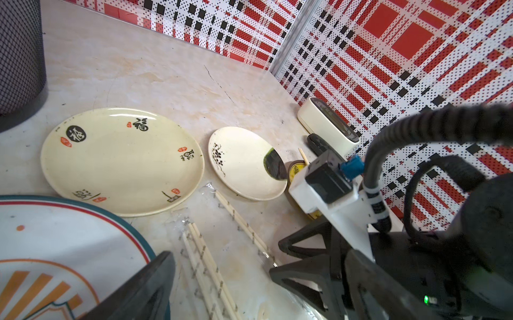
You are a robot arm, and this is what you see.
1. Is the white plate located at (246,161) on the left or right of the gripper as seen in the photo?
left
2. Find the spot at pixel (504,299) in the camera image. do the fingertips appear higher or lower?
higher
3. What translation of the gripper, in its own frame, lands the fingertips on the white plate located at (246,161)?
left: 0.9 inches; down: 2.5 inches; forward: 8.8 inches
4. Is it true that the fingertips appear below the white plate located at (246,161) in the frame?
yes
